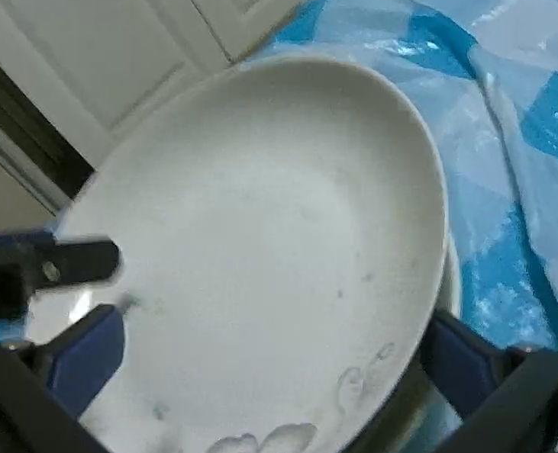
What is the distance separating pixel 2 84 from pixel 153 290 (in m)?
0.87

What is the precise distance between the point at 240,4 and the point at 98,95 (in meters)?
0.35

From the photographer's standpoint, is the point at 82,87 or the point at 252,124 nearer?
the point at 252,124

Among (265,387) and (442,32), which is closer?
(265,387)

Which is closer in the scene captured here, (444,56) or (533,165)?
(533,165)

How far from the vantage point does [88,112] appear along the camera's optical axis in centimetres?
102.3

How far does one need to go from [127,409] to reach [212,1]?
3.363 feet

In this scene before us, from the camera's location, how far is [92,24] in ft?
3.08

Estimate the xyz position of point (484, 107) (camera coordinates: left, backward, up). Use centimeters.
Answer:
(-8.6, -22.4, 4.9)

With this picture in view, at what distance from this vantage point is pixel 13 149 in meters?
0.77

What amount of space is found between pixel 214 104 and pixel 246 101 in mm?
14

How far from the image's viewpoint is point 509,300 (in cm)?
17.3

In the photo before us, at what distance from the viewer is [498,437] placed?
6.6cm

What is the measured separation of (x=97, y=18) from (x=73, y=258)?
89.4cm

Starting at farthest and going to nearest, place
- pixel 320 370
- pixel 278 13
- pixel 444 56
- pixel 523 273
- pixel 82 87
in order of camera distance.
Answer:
pixel 278 13 > pixel 82 87 > pixel 444 56 > pixel 523 273 > pixel 320 370

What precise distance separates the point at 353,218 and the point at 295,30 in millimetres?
171

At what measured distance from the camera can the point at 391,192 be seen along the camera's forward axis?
0.529ft

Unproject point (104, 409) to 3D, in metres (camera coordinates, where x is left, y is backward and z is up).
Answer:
(0.056, -0.171, -0.060)

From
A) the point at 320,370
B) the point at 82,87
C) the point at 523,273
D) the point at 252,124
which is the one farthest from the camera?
the point at 82,87

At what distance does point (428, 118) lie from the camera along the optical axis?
0.767 feet

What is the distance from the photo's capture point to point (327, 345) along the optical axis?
15.5 cm

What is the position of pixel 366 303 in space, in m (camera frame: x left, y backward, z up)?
(-0.024, -0.153, -0.021)

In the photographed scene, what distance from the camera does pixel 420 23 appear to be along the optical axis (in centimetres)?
27.1
